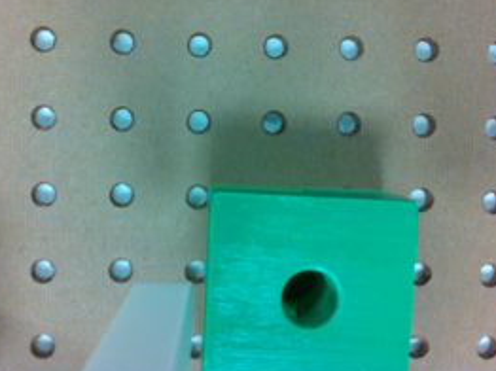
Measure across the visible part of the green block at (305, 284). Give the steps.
Real span ≈ 5.9 cm
Edges: (206, 282), (413, 287)
Apparent span = √((413 − 206)² + (287 − 282)²) = 207 px
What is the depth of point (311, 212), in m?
0.165
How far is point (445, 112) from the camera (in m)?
0.198
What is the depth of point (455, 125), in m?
0.198
